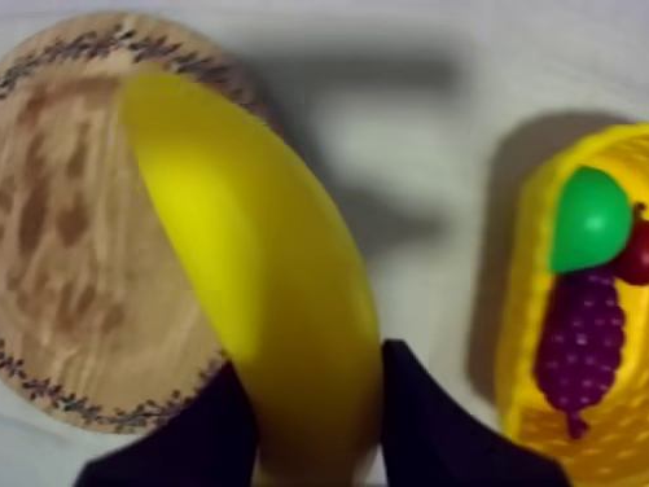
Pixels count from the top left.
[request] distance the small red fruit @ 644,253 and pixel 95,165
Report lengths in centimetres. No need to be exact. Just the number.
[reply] 38
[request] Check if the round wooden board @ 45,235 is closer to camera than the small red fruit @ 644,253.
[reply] no
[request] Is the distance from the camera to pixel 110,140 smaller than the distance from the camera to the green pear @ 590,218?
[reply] no
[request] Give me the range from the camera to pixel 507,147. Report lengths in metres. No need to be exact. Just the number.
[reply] 0.32
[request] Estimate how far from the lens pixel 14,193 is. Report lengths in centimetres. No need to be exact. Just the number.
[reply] 33
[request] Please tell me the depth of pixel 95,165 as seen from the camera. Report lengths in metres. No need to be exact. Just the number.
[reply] 0.33
